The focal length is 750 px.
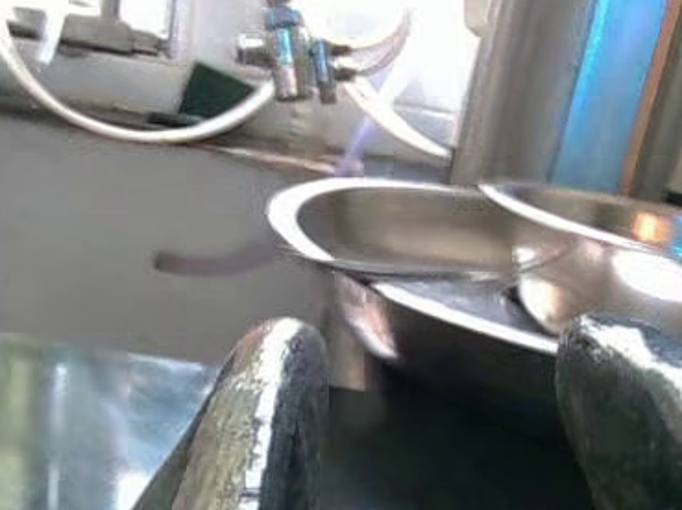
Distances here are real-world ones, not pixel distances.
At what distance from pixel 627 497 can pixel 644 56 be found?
320mm

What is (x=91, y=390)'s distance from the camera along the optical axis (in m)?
0.171

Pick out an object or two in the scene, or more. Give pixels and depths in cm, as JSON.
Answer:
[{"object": "knife block", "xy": [605, 28], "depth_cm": 35.3}]

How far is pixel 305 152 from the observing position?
0.603 meters

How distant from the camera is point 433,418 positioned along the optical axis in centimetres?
18.2

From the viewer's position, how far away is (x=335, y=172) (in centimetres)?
57.9

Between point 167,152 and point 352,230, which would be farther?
point 167,152

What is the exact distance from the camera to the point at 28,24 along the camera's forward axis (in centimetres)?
58.4

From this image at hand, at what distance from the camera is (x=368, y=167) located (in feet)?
1.821

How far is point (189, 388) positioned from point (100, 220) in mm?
458

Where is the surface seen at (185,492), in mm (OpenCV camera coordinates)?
(-14, 21, 63)

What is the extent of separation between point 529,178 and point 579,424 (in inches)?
11.58

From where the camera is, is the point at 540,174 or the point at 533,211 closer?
the point at 533,211

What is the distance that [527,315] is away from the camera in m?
0.229

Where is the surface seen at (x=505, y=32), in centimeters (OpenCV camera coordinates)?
(8.2, -11.1, 37.4)

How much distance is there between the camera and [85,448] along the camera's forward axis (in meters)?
0.149

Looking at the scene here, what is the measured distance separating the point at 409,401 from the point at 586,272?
0.223 ft

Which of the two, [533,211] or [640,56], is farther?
[640,56]
